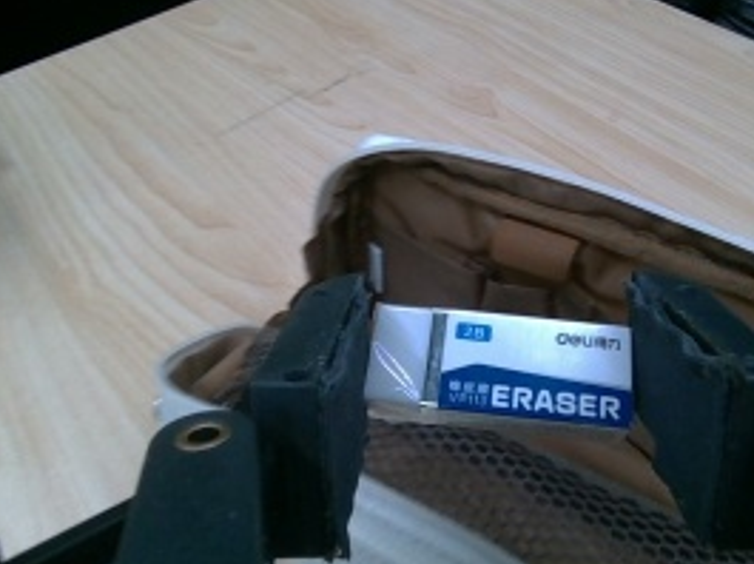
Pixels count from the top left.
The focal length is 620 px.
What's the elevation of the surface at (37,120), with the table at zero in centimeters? 0 cm
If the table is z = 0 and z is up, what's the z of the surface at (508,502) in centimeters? 6 cm
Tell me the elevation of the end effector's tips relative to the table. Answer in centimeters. 13 cm
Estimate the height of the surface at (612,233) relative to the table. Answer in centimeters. 10 cm
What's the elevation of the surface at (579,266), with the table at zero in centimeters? 8 cm
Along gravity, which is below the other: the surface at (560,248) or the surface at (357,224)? the surface at (357,224)
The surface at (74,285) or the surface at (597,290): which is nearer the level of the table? the surface at (74,285)
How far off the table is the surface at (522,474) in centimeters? 6 cm
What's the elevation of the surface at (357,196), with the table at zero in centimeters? 8 cm
